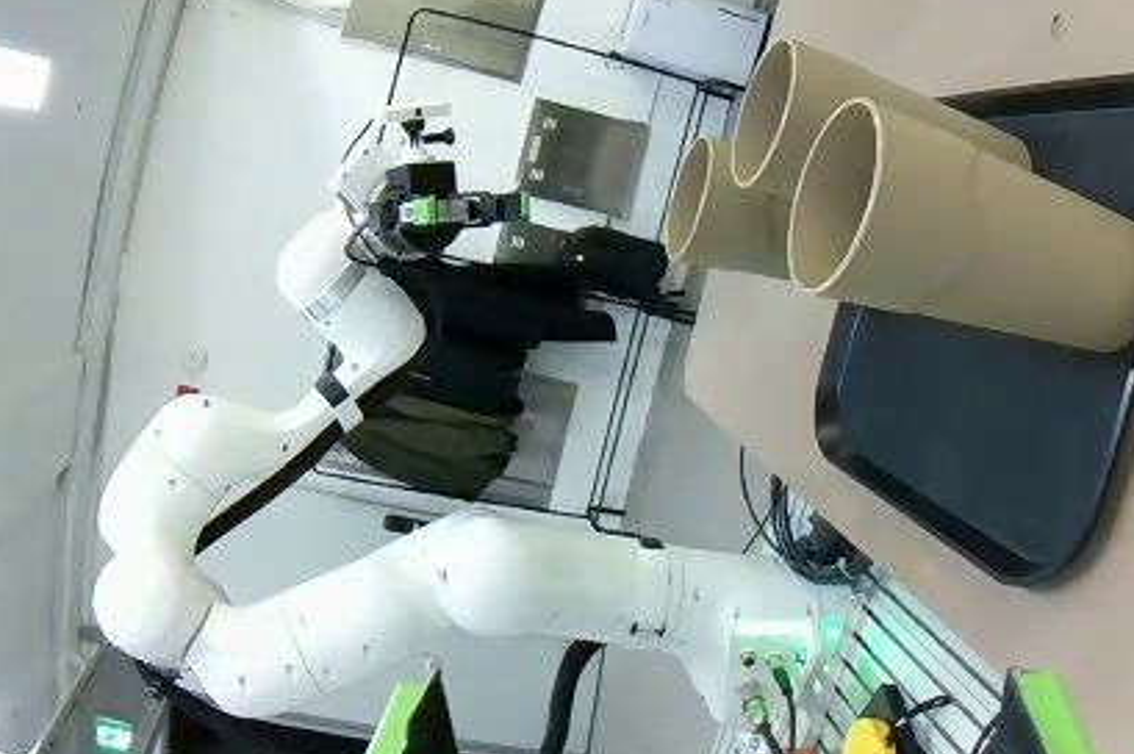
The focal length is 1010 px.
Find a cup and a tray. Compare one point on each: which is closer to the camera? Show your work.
Cup: at (913, 220), depth ≈ 38.3 cm
Tray: at (988, 433), depth ≈ 55.2 cm
Comparison: 38.3 < 55.2
Closer: cup
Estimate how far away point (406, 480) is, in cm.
395.7
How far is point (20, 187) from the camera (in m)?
2.943
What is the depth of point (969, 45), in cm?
65.6
